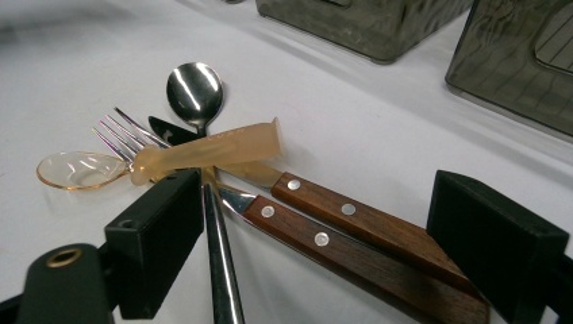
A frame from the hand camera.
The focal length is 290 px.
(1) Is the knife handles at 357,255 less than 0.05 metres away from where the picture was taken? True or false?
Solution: false
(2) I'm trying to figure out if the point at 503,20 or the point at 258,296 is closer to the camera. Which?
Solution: point at 258,296
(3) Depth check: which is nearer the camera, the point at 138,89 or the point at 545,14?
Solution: point at 545,14
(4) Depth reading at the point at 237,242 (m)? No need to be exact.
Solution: 0.13
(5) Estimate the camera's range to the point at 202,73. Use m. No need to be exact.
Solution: 0.20
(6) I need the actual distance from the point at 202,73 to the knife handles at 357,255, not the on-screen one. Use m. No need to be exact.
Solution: 0.15
